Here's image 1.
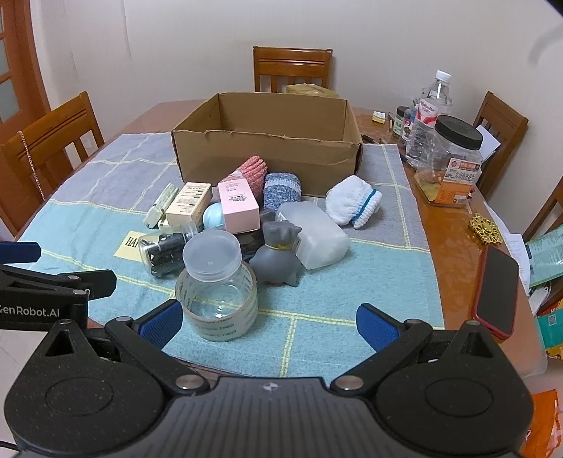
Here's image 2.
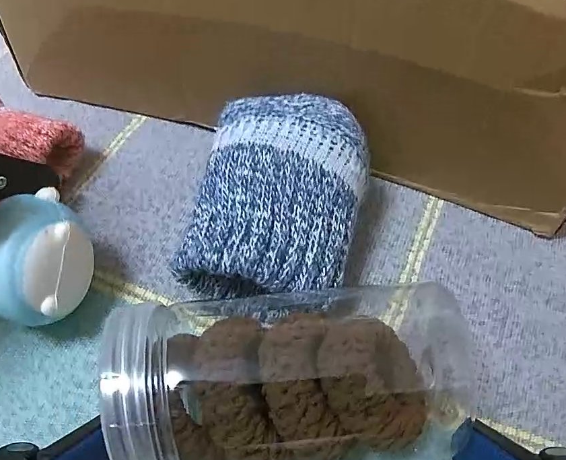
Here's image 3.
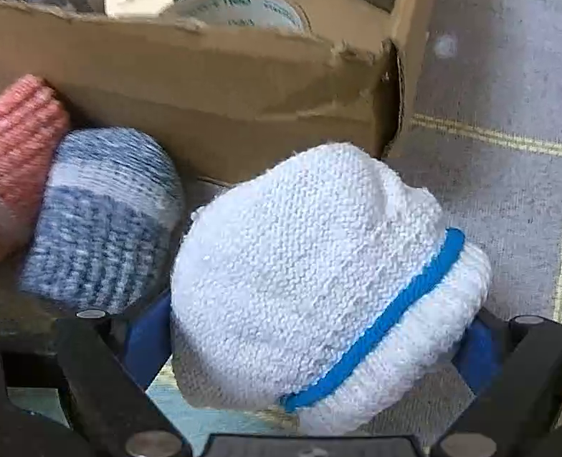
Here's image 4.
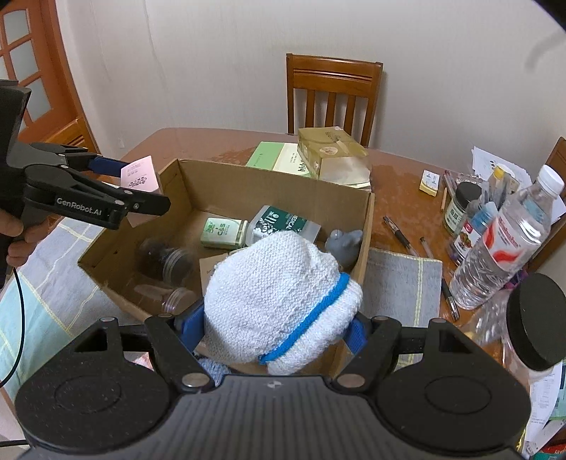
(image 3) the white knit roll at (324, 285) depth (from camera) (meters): 0.098
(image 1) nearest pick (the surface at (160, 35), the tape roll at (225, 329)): tape roll at (225, 329)
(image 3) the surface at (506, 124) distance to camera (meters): 0.247
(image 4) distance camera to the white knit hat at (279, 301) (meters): 0.095
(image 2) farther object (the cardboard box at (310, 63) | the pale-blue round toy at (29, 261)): cardboard box
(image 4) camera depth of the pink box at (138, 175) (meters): 0.238
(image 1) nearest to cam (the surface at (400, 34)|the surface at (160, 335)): surface at (160, 335)
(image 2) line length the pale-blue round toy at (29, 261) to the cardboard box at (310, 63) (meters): 0.114
